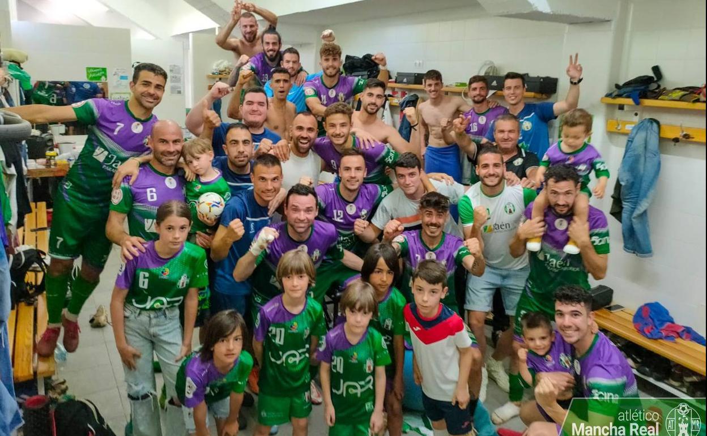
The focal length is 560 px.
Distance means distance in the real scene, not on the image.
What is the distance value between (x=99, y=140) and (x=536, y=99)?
3.45 meters

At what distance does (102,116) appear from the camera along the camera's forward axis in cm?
323

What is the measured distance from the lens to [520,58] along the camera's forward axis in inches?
199

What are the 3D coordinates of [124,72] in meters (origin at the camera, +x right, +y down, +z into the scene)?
(-3.56, -2.27, 8.71)

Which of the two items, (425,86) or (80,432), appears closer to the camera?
(80,432)

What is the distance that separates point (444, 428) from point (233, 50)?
4.32m

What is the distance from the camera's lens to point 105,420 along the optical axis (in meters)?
3.22

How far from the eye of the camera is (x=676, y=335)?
110 inches

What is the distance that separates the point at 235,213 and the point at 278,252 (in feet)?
1.09

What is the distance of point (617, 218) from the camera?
407cm

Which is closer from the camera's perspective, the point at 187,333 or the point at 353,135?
the point at 187,333

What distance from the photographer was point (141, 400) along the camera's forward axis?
8.84ft

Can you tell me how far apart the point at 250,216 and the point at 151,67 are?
1.01 m

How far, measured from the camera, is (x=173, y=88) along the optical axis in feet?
32.9

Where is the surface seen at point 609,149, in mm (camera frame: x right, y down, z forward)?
(1986, -534, 4344)

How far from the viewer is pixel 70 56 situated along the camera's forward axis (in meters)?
8.32

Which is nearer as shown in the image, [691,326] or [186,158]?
[691,326]

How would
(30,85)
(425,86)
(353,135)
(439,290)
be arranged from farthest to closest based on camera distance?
(30,85), (425,86), (353,135), (439,290)

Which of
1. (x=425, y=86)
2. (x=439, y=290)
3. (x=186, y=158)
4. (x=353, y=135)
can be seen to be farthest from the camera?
(x=425, y=86)

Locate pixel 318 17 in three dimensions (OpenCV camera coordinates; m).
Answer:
(-0.43, -2.47, 6.87)

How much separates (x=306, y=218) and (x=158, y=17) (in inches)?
418

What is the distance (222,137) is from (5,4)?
13.2 feet

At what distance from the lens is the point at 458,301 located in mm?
3914
